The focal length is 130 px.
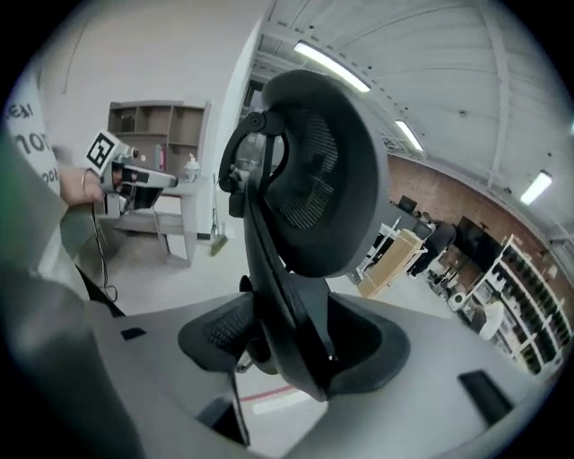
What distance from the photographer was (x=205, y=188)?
1.071 metres

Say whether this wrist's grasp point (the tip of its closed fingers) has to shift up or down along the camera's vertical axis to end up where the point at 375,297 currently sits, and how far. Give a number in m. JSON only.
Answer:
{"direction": "down", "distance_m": 0.837}

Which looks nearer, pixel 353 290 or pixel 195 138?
pixel 195 138

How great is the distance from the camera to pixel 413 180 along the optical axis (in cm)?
304.1

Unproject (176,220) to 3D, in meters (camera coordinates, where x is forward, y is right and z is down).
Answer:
(0.790, -0.807, -0.046)

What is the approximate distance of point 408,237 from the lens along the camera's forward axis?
1.020 meters

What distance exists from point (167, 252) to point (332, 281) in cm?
173.3

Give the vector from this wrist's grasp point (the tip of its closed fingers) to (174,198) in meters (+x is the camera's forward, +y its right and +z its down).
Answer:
(0.590, -0.731, -0.237)

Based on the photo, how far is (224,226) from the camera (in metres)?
1.600

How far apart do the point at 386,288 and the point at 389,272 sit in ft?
2.443

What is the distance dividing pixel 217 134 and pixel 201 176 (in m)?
0.371

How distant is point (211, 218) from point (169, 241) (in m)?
0.550

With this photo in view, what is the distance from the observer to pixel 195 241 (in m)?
1.177

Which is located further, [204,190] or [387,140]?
[387,140]

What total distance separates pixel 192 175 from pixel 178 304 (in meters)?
0.957

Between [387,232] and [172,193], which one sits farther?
[387,232]

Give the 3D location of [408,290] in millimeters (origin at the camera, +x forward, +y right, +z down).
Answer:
(1686, 1930, 1041)

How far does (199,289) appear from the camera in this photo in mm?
917

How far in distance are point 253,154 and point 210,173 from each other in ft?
9.198

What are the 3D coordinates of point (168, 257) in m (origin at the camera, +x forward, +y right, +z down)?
(0.966, -1.109, 0.274)

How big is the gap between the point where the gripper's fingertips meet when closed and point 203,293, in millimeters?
1150

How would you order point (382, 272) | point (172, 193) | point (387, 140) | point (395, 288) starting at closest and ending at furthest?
point (172, 193) → point (382, 272) → point (395, 288) → point (387, 140)

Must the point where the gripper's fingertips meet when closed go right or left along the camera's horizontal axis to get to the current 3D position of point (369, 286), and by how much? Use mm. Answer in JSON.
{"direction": "right", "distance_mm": 898}

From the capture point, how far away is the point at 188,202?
2.732ft

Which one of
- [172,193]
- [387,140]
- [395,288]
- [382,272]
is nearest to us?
[172,193]

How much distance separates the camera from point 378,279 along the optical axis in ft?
4.171

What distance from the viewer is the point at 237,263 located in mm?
1267
